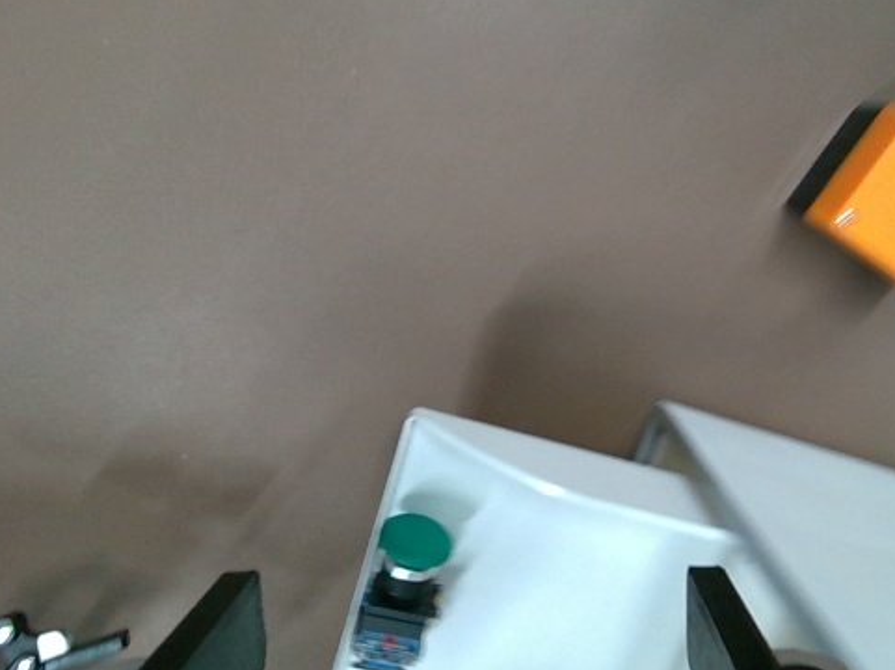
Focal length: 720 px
How wide does the hand have to open to take the green button, in centimeters?
3.4
distance from camera to the green button, in centimeters?
35.1
